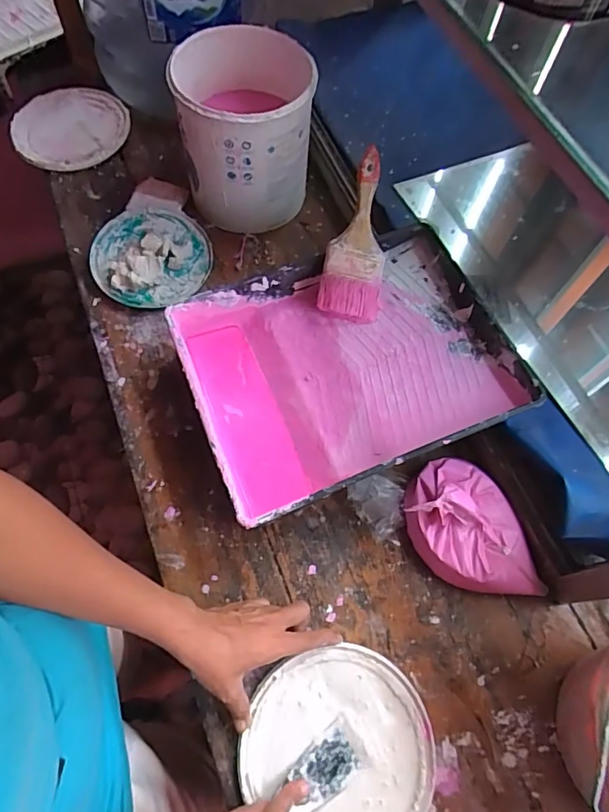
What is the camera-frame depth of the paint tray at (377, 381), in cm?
59.7
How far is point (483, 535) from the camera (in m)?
0.52
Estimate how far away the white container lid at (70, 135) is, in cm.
79.9
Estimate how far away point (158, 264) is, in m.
0.67
